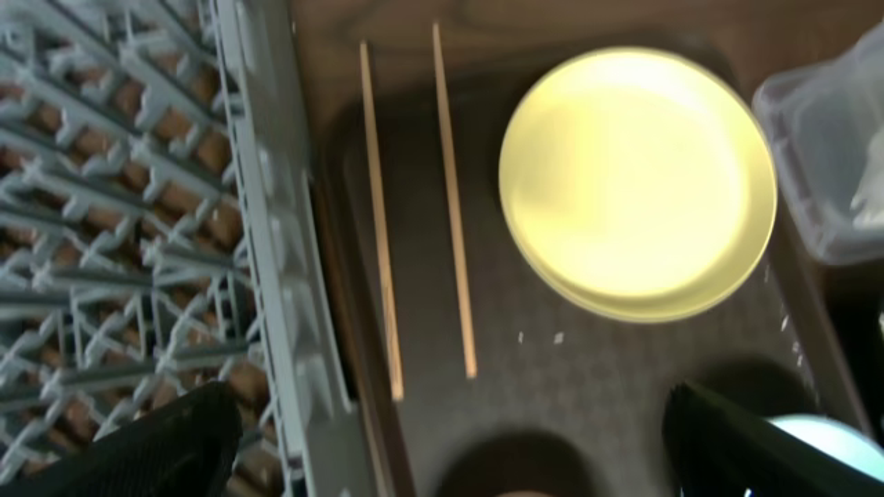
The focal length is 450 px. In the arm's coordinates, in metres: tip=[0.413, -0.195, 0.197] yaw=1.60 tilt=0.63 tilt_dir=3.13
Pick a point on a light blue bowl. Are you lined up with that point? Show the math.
Light blue bowl: at (850, 441)
Spot straight below the gripper: (434, 352)
Gap right in the image ≈ 0.233 m
Gap up in the image ≈ -0.044 m
Image right, in the arm's axes = (cos(yaw), sin(yaw)) = (cos(1.60), sin(1.60)) = (-0.029, 1.000)
Image up, in the arm's axes = (-sin(yaw), cos(yaw)) = (-1.000, -0.029)
Move = gap right · image right + gap up · image up = 0.233 · (-0.029, 1.000) + (-0.044) · (-1.000, -0.029) = (0.037, 0.234) m
New position = tip + move = (0.413, -0.195) + (0.037, 0.234) = (0.450, 0.039) m
Length of the move = √(0.037² + 0.234²) = 0.237 m
Lined up (within 0.02 m)? 0.237 ≥ 0.02, so no
